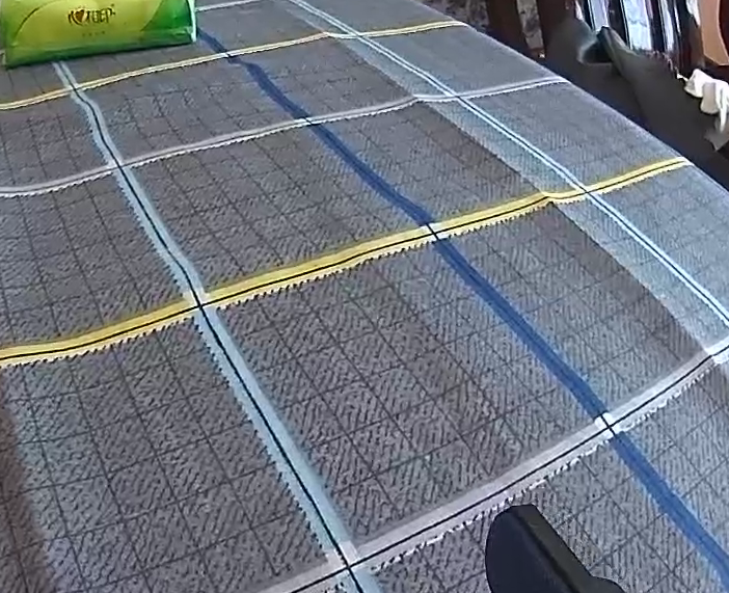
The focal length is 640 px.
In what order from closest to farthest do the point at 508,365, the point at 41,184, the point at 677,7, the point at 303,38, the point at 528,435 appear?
the point at 528,435 → the point at 508,365 → the point at 41,184 → the point at 303,38 → the point at 677,7

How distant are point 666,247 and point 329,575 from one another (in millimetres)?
233

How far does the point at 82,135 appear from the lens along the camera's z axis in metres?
0.308

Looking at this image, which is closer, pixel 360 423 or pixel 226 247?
pixel 360 423

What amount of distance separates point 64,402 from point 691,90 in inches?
30.22

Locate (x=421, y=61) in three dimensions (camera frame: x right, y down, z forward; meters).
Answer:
(0.044, -0.160, 0.422)

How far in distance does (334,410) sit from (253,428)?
0.088 ft

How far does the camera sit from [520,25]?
107.0cm

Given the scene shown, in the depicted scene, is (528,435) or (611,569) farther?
(528,435)

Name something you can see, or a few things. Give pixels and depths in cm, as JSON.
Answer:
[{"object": "green tissue pack", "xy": [98, 6], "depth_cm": 36.7}]

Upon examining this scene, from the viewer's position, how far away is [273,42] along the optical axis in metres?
0.423

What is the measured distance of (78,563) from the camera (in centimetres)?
14.9

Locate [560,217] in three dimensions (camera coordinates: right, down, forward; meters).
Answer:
(0.095, -0.037, 0.296)

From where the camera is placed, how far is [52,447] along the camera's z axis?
174mm

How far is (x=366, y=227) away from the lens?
26.8cm

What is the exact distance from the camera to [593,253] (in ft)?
0.918

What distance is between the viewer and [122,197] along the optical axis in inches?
10.76

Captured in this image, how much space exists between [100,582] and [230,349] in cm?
9.2
